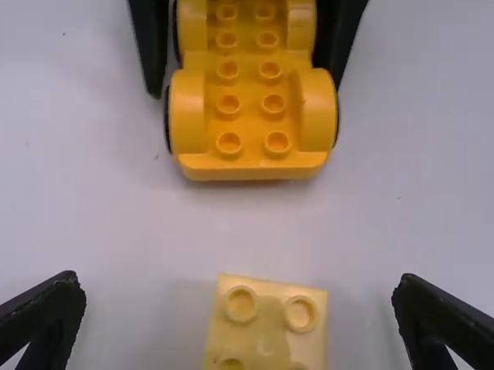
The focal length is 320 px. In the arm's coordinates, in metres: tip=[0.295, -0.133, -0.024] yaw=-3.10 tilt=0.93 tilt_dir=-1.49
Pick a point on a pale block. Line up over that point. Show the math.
Pale block: at (266, 324)
Where the gripper would land: (237, 291)
Error right in the picture: about 0.009 m
Error up in the picture: about -0.008 m
Picture right, in the arm's axes = (cos(yaw), sin(yaw)) = (cos(-3.10), sin(-3.10)) = (-0.999, -0.042)
Picture up, in the arm's axes = (-sin(yaw), cos(yaw)) = (0.042, -0.999)
Move = error right * picture right + error up * picture up = 0.009 * (-0.999, -0.042) + (-0.008) * (0.042, -0.999) = (-0.009, 0.008) m
Target = tip + move = (0.295, -0.133) + (-0.009, 0.008) = (0.286, -0.125) m
Length of the move = sqrt((-0.009)^2 + 0.008^2) = 0.012 m
Lined up to begin with (within 0.02 m)? 0.012 < 0.02, so yes
